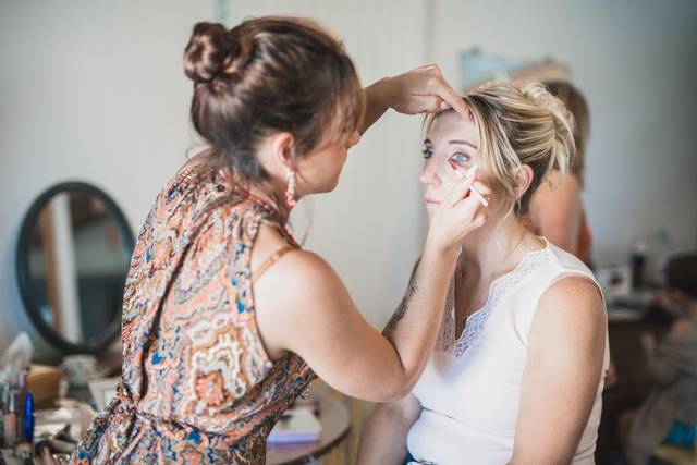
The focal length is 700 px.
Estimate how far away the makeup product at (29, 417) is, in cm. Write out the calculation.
Endpoints: (28, 391), (28, 442)
Actual size: about 10.8 cm
Size in the image = 442 - 391 = 51 px
Depth = focal length * actual size / size in the image = 700 * 10.8 / 51 = 148.2 cm
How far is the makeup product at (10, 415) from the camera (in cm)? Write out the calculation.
Endpoints: (7, 385), (11, 446)
Actual size: about 12.7 cm
Size in the image = sqrt((11 - 7)^2 + (446 - 385)^2) = 61 px
Depth = focal length * actual size / size in the image = 700 * 12.7 / 61 = 145.7 cm
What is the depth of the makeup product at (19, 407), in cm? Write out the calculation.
Endpoints: (21, 372), (19, 442)
Actual size: about 14.6 cm
Size in the image = sqrt((21 - 19)^2 + (442 - 372)^2) = 70 px
Depth = focal length * actual size / size in the image = 700 * 14.6 / 70 = 146.0 cm
